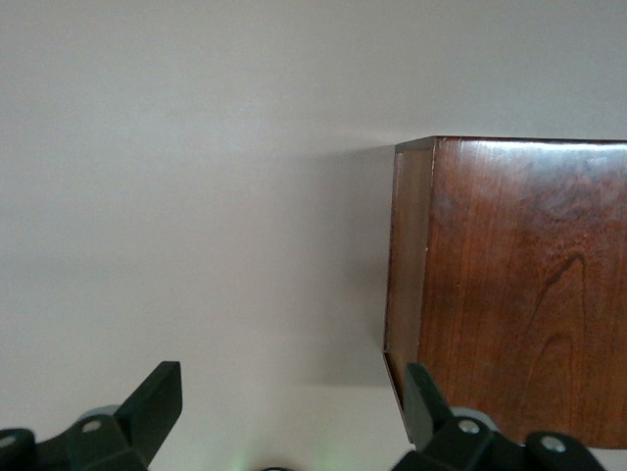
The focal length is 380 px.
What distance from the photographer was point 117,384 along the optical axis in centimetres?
66.6

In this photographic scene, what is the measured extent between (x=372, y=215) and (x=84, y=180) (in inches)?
18.10

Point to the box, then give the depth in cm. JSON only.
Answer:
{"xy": [520, 285], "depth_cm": 39.9}

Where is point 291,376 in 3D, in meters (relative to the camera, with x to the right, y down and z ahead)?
(-0.043, 0.236, 0.656)

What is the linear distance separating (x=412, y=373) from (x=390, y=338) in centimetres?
46.4

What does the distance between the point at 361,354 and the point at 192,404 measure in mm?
313

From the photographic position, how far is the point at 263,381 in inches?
25.95

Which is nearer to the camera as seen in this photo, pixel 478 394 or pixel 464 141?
pixel 464 141

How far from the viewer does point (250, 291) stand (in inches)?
24.71

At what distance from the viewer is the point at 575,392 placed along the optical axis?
1.384 ft

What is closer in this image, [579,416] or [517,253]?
[517,253]

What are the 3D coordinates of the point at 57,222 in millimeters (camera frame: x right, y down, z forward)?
(-421, -28, 612)

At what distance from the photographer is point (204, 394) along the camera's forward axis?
0.667 m

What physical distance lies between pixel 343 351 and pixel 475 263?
1.059ft

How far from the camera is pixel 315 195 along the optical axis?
1.951ft

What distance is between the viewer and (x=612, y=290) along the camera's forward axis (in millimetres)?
398

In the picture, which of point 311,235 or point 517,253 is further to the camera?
point 311,235

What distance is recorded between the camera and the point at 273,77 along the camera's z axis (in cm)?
56.2
